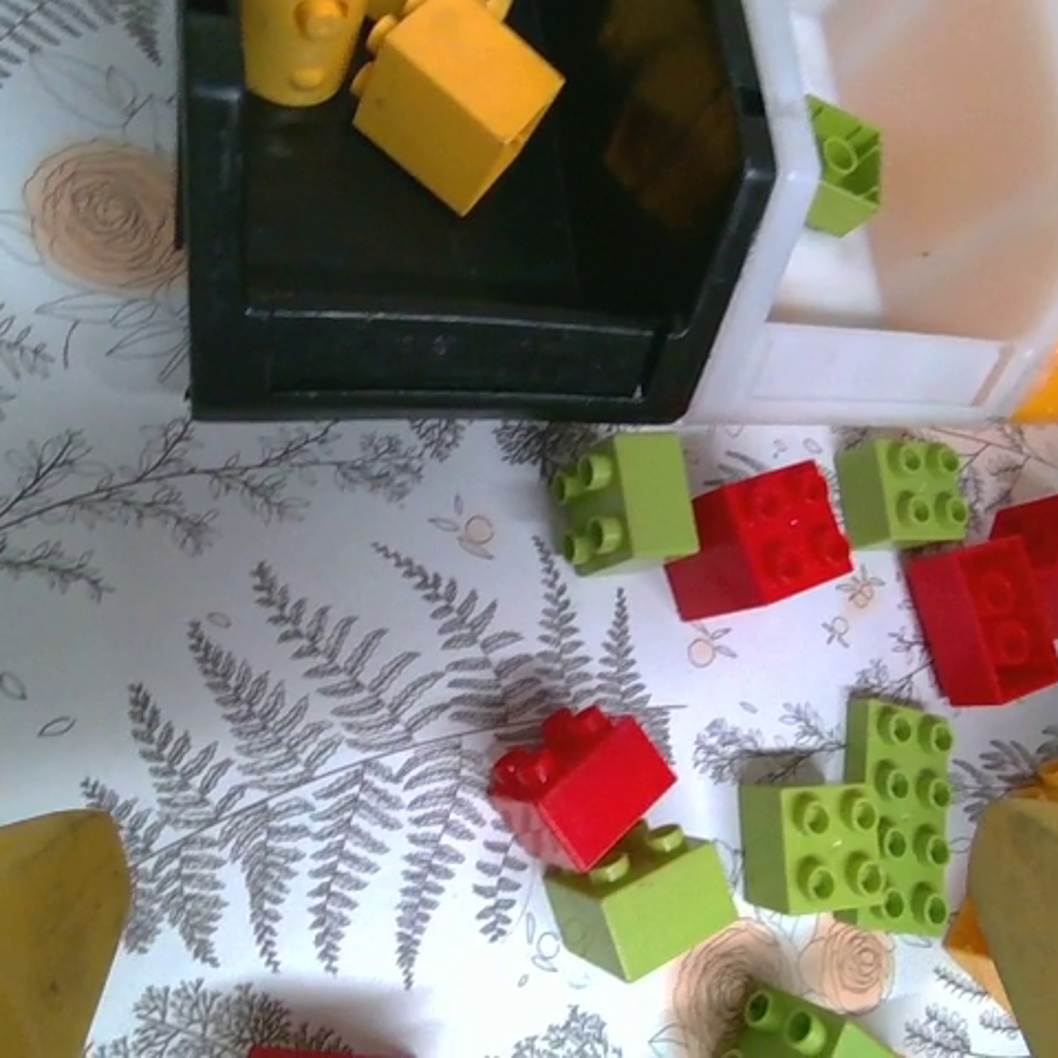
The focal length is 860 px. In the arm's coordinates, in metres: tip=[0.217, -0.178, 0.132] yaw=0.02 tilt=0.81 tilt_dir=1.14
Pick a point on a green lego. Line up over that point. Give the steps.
Green lego: pixel (655, 898)
Spot straight below the gripper: (336, 802)
Error right in the picture: about 0.066 m
Error up in the picture: about -0.021 m
Picture right, in the arm's axes = (cos(yaw), sin(yaw)) = (cos(0.02), sin(0.02)) = (1.000, 0.020)
Picture up, in the arm's axes = (-sin(yaw), cos(yaw)) = (-0.020, 1.000)
Move = error right * picture right + error up * picture up = 0.066 * (1.000, 0.020) + (-0.021) * (-0.020, 1.000) = (0.066, -0.020) m
Goal = tip + move = (0.217, -0.178) + (0.066, -0.020) = (0.283, -0.198) m
Length of the move = sqrt(0.066^2 + (-0.020)^2) = 0.069 m
Lined up before moving (within 0.02 m)? 0.069 >= 0.02, so no
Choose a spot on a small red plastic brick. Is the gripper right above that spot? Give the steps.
Small red plastic brick: pixel (979, 607)
Spot straight below the gripper: (336, 802)
Error right in the picture: about 0.190 m
Error up in the picture: about 0.052 m
Picture right, in the arm's axes = (cos(yaw), sin(yaw)) = (cos(0.02), sin(0.02)) = (1.000, 0.020)
Picture up, in the arm's axes = (-sin(yaw), cos(yaw)) = (-0.020, 1.000)
Move = error right * picture right + error up * picture up = 0.190 * (1.000, 0.020) + 0.052 * (-0.020, 1.000) = (0.189, 0.056) m
Goal = tip + move = (0.217, -0.178) + (0.189, 0.056) = (0.406, -0.122) m
Length of the move = sqrt(0.189^2 + 0.056^2) = 0.197 m
Lined up (within 0.02 m)? 0.197 >= 0.02, so no
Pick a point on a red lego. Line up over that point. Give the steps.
Red lego: pixel (770, 534)
Spot straight below the gripper: (336, 802)
Error right in the picture: about 0.097 m
Error up in the picture: about 0.063 m
Picture right, in the arm's axes = (cos(yaw), sin(yaw)) = (cos(0.02), sin(0.02)) = (1.000, 0.020)
Picture up, in the arm's axes = (-sin(yaw), cos(yaw)) = (-0.020, 1.000)
Move = error right * picture right + error up * picture up = 0.097 * (1.000, 0.020) + 0.063 * (-0.020, 1.000) = (0.096, 0.065) m
Goal = tip + move = (0.217, -0.178) + (0.096, 0.065) = (0.313, -0.113) m
Length of the move = sqrt(0.096^2 + 0.065^2) = 0.116 m
Lined up before moving (within 0.02 m)? 0.116 >= 0.02, so no
